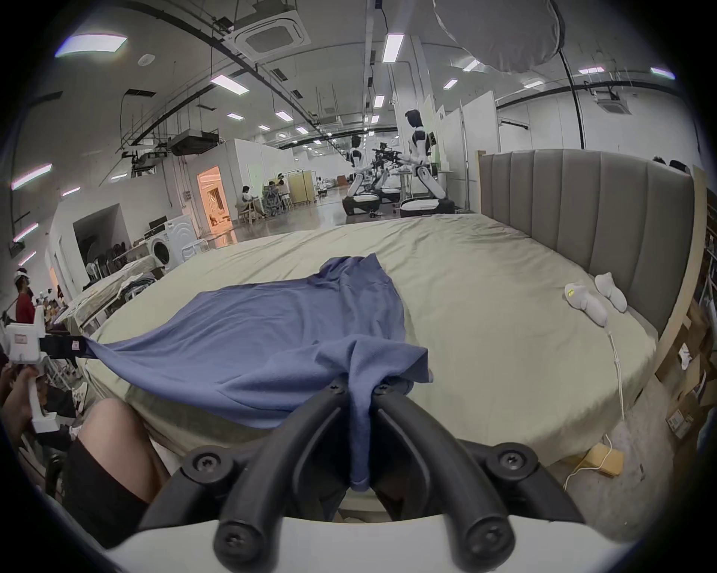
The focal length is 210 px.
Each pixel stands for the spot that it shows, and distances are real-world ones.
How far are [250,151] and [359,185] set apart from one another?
17.833 ft

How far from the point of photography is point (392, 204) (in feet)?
15.10

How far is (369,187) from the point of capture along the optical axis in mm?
4462

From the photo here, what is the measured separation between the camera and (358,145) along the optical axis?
3.57 metres

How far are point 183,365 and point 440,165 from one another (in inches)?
154.46

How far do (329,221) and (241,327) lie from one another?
3996 mm

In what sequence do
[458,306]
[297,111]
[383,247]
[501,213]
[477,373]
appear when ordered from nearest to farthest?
1. [477,373]
2. [458,306]
3. [383,247]
4. [501,213]
5. [297,111]

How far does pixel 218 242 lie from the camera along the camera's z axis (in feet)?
15.09

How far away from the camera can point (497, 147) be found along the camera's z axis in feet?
5.95

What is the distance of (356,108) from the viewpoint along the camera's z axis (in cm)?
634.3

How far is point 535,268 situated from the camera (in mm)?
445

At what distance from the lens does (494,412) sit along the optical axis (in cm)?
18.4

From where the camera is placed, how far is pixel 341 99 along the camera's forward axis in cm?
596.5

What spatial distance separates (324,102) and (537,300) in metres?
9.35

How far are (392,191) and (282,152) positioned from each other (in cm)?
536.3

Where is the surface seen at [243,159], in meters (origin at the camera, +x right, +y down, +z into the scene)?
(-4.042, -4.508, 5.918)

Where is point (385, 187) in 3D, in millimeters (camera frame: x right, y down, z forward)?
(732, -2623, 5196)

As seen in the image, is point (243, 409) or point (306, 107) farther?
point (306, 107)

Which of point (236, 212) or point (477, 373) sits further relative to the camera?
point (236, 212)

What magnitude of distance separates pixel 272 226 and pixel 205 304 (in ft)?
15.96

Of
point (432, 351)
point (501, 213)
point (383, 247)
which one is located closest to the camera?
point (432, 351)

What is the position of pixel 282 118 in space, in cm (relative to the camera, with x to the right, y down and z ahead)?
(-278.7, -618.8, 590.1)

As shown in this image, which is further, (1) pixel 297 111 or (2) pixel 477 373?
(1) pixel 297 111
